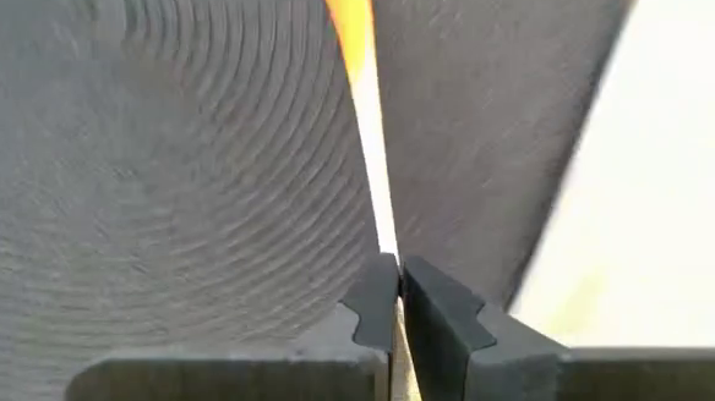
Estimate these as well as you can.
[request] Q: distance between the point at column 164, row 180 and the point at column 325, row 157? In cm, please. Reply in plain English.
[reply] ~6.4 centimetres
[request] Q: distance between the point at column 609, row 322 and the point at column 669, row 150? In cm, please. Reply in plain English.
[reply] ~8.8 centimetres
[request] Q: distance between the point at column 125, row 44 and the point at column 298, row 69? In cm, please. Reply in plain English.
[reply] ~6.3 centimetres
